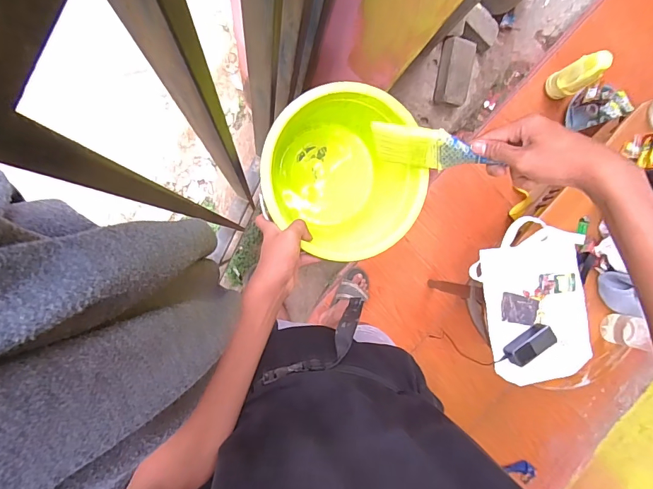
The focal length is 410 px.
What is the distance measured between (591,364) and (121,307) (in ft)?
4.561

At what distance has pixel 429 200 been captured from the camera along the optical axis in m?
1.699

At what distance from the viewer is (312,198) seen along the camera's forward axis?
0.724m

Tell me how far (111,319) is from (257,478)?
0.219 m

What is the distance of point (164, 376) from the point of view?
194mm

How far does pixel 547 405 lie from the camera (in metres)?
1.683

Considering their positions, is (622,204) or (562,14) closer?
(622,204)

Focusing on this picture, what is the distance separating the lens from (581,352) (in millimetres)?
1152

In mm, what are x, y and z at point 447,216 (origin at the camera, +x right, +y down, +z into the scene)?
(513, -117, 1740)

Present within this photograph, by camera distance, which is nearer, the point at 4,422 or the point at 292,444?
the point at 4,422

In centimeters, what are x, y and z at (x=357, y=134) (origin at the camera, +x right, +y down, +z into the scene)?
(5.4, -19.4, 72.7)

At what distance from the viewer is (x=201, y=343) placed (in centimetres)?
24.6

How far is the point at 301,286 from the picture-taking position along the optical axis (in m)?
1.549

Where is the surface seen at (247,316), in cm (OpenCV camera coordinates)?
(-9.1, 8.3, 46.3)

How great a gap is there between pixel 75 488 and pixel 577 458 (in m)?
2.188

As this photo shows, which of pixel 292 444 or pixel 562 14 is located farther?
pixel 562 14

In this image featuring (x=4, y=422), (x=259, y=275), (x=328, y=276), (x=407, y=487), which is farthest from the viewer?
(x=328, y=276)

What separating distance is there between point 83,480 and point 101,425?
24 millimetres

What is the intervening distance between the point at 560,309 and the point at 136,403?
1.226 meters

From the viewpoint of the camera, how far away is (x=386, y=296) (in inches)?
63.25

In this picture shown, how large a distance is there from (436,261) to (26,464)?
1754 mm

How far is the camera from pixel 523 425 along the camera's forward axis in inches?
66.37

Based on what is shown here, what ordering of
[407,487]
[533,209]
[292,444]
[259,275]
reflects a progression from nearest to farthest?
[407,487] < [292,444] < [259,275] < [533,209]
